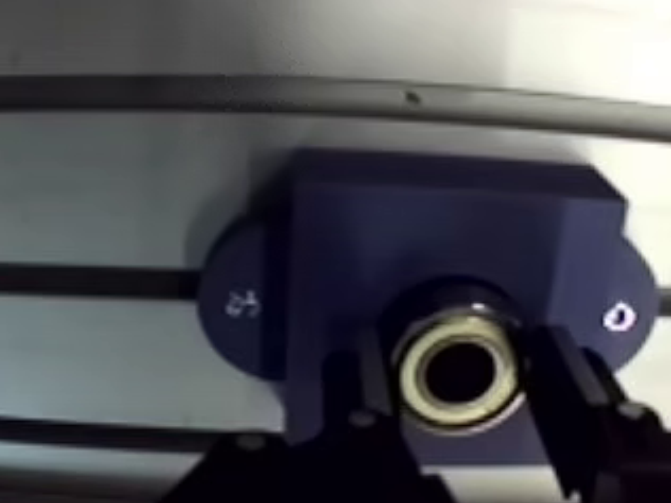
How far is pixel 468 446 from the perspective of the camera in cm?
19.9

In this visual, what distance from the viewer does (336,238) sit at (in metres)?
0.175

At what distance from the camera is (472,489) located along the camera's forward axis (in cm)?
23.9

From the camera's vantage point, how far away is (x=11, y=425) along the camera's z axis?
22.8cm

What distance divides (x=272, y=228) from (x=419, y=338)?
0.142ft

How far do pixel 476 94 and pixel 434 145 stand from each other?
1.7 centimetres

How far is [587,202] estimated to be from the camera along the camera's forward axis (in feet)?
0.576

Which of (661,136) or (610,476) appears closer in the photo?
(610,476)

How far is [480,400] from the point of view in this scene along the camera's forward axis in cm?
18.1

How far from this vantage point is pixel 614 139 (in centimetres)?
19.6

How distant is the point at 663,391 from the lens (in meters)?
0.226

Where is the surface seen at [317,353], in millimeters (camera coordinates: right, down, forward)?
(-4, 23, 187)

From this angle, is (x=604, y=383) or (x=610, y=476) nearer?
(x=610, y=476)

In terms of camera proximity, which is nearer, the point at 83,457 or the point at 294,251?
the point at 294,251

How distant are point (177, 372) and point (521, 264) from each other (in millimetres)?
97

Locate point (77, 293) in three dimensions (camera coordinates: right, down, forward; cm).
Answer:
(-6.8, 1.1, 20.7)

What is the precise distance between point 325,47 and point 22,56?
7.2 cm

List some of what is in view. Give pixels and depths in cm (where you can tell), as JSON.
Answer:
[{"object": "metal ring bearing", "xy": [461, 366]}, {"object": "dark blue housing", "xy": [434, 251], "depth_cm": 17.8}]
